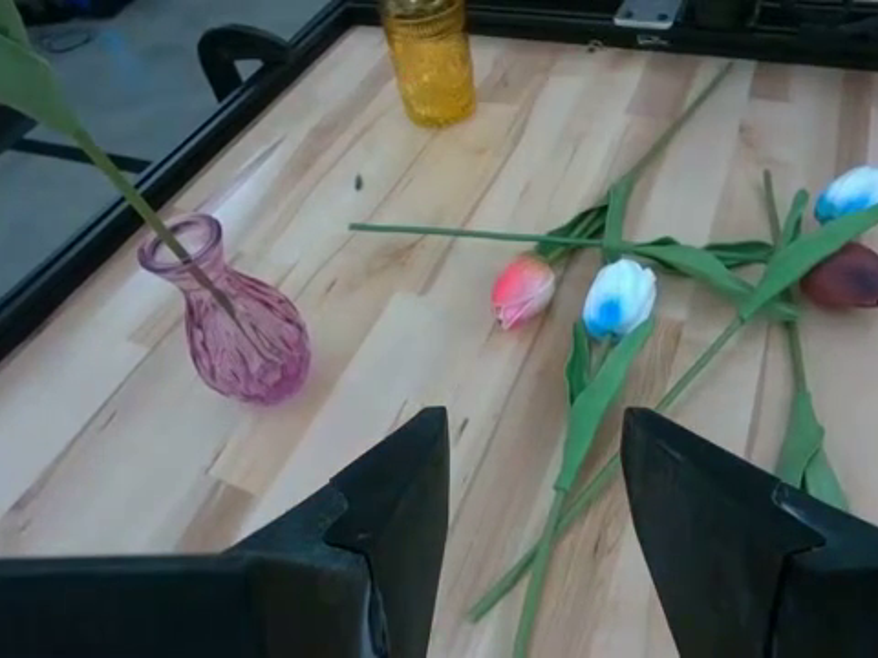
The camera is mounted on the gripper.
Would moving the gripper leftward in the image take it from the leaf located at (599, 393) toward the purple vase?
Yes.

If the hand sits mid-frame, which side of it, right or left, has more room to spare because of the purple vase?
Right.

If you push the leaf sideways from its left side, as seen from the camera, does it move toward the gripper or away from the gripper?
Away from the gripper.

